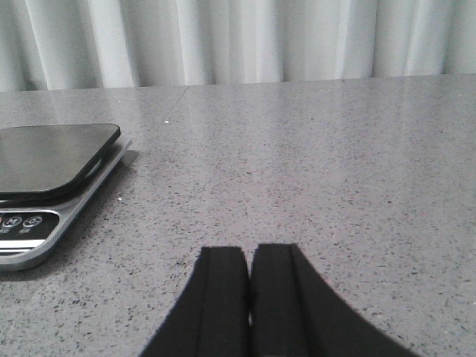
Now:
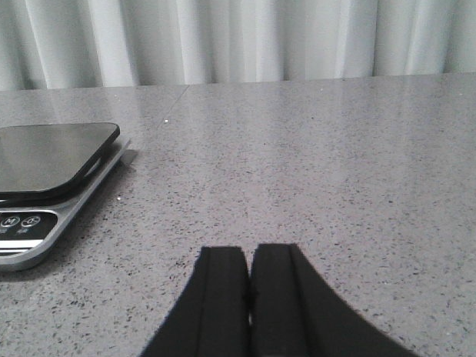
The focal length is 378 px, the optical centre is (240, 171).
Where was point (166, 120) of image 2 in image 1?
[166, 121]
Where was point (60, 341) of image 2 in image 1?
[62, 340]
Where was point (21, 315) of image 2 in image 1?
[24, 314]
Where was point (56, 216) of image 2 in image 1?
[58, 216]
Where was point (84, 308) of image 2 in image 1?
[86, 308]
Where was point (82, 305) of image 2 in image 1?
[84, 304]
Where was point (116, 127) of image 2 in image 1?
[117, 128]
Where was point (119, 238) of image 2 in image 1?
[120, 238]
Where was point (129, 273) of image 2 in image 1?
[130, 273]
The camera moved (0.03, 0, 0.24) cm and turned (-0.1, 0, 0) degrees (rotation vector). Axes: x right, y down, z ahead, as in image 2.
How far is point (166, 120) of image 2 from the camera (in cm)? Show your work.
Same point in image 1: (166, 121)
Lens distortion: small
Corrected for the turn = (166, 121) rotated by (0.1, 0, 0) degrees = (166, 120)
Disparity in x = 166 − 166 = 0 px, too small to triangulate
Depth ≈ 50.8 cm
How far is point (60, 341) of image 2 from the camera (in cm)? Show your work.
Same point in image 1: (62, 340)
Lens distortion: small
Corrected for the turn = (62, 340) rotated by (0.1, 0, 0) degrees = (62, 339)
Disparity in x = 62 − 60 = 2 px, too small to triangulate
Depth ≈ 19.9 cm
